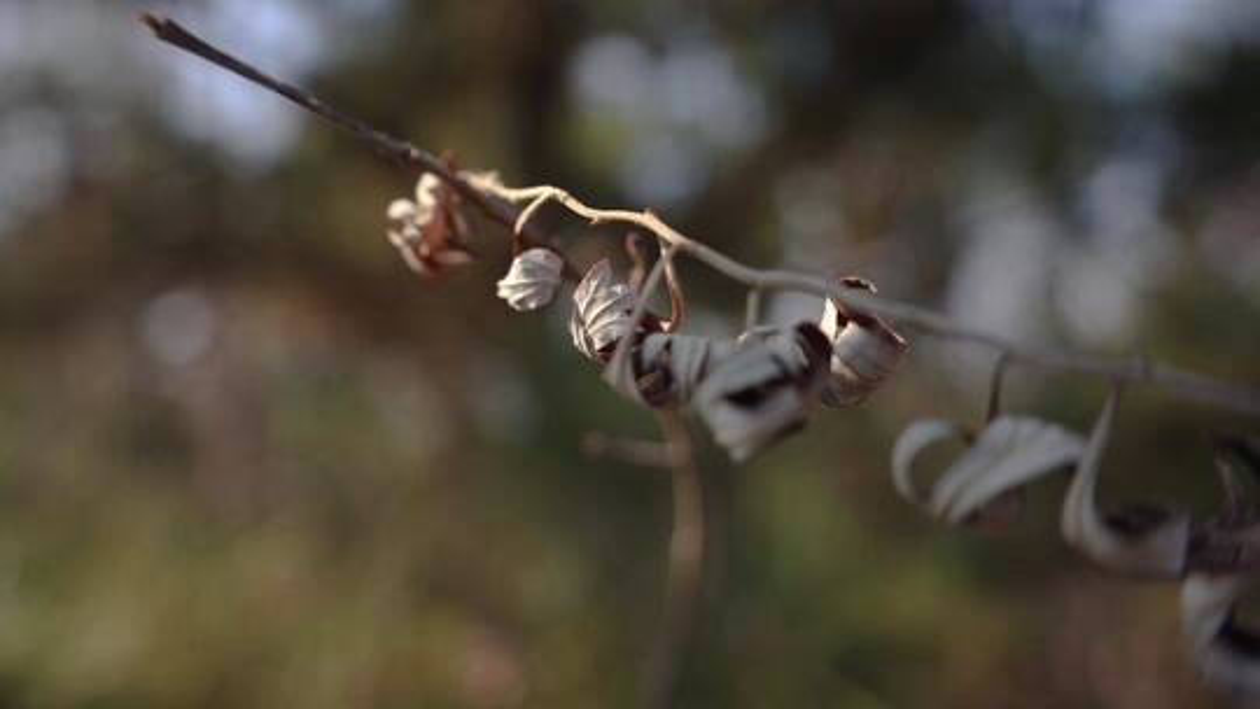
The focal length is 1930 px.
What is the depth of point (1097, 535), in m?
0.176
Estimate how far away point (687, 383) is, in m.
0.190
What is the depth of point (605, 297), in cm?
20.8
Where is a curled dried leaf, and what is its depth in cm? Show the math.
Pixel: (983, 465)
Edge pixels: (894, 483), (1083, 444)
Span in the image = sqrt((1083 - 894)**2 + (483 - 444)**2) = 193 px
True span ~ 1.8 cm
Depth = focal length * true span / span in the image = 1930 * 1.8 / 193 = 18.0 cm
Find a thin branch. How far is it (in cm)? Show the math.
Pixel: (351, 124)
Edge pixels: (145, 12), (579, 274)
Span in the image = sqrt((579 - 145)**2 + (274 - 12)**2) = 507 px
True span ~ 6.0 cm
Depth = focal length * true span / span in the image = 1930 * 6.0 / 507 = 22.8 cm
